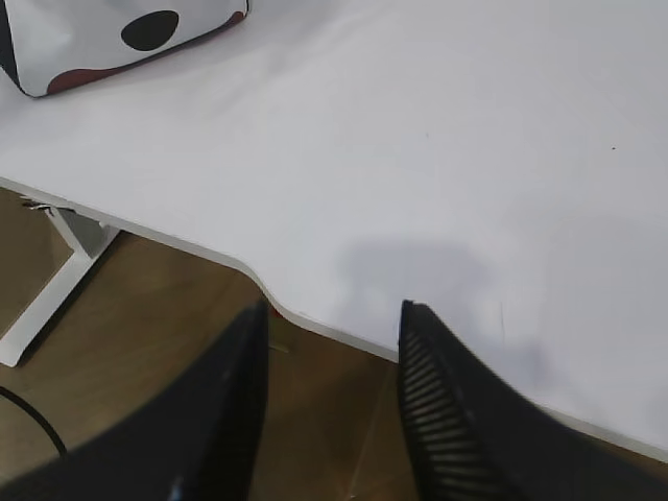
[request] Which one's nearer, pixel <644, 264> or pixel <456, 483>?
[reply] pixel <456, 483>
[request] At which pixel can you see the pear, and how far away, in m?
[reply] no pear visible
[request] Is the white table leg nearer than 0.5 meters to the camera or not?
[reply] no
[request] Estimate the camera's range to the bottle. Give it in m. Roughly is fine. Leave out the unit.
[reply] no bottle visible
